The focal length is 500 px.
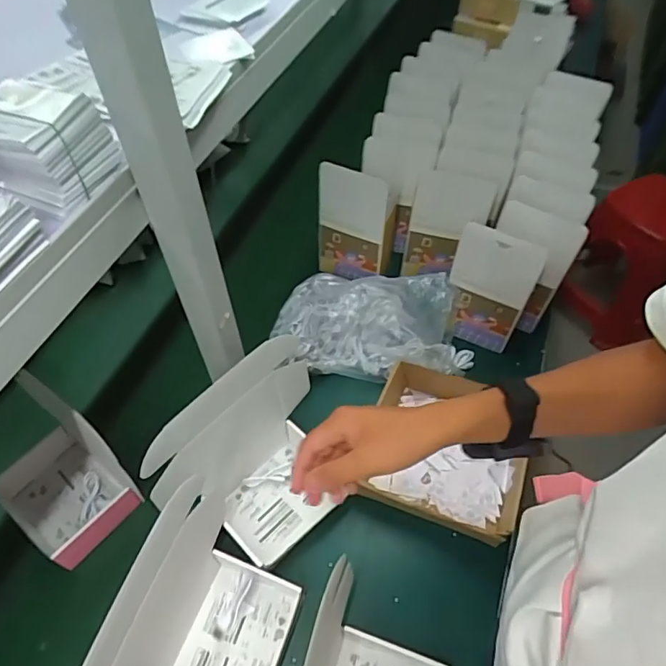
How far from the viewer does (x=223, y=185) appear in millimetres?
1334

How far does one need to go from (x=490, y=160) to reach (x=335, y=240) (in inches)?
10.76

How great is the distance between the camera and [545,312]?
0.833 meters

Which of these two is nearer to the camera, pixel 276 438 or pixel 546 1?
pixel 276 438

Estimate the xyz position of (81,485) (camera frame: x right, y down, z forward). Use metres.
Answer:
(-0.360, 0.219, 0.703)

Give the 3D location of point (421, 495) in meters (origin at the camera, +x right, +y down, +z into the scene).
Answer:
(0.122, 0.225, 0.692)

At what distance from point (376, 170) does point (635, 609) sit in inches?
29.19

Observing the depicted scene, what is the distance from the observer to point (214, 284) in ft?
1.770

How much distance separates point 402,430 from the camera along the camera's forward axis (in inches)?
16.35

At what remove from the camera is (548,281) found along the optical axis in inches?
30.01

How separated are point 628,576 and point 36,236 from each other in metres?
0.465

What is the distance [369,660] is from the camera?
580mm

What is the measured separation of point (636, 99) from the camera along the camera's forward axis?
2.277m

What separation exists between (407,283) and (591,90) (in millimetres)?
537

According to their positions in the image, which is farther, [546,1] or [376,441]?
[546,1]

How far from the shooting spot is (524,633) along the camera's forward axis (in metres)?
0.442

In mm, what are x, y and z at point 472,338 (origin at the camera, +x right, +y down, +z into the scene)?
(231, 10, 841)

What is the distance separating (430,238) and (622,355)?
0.455 m

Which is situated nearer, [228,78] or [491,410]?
[491,410]

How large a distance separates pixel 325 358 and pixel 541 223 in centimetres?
36.4

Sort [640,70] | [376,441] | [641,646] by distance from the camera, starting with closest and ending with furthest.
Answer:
1. [641,646]
2. [376,441]
3. [640,70]

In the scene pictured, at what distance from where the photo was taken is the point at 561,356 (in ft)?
5.619

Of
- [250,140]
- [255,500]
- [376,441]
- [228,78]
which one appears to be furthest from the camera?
[250,140]
